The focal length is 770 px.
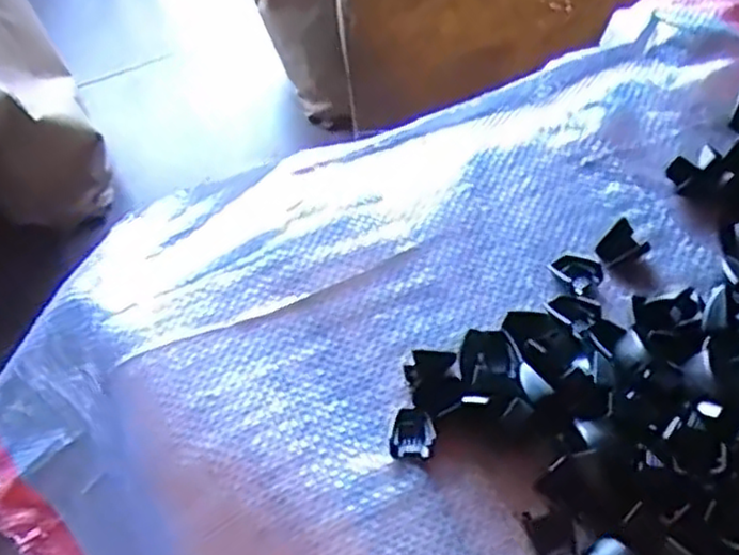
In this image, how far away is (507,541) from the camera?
1.009 ft

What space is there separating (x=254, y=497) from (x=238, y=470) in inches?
0.56

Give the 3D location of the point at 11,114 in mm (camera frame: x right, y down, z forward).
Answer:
(-548, -249, 1181)

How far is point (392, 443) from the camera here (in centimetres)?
32.8

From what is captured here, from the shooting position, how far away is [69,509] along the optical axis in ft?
1.415

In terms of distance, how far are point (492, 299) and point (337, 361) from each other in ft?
0.267

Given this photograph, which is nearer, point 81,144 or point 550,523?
point 550,523

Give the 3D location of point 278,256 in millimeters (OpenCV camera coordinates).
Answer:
(-47, -11, 395)

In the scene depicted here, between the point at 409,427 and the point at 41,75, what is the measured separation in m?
1.193

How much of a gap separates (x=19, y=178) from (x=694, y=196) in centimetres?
123.6

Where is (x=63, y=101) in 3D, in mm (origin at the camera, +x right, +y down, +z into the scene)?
(-559, -321, 1410)

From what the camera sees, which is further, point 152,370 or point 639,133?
point 639,133

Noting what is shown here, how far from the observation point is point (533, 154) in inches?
16.99

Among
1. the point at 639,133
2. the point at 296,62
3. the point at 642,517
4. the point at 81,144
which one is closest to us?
the point at 642,517

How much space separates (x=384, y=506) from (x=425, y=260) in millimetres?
130

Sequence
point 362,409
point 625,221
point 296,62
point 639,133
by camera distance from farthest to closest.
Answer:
point 296,62
point 639,133
point 625,221
point 362,409

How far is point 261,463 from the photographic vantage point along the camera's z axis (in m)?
0.325

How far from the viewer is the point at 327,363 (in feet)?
1.184

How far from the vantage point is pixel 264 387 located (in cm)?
35.0

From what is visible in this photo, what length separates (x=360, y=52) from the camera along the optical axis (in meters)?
0.645

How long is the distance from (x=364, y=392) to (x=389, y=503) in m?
0.055

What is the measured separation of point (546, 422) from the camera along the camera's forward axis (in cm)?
32.3

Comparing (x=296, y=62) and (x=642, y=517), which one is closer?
(x=642, y=517)
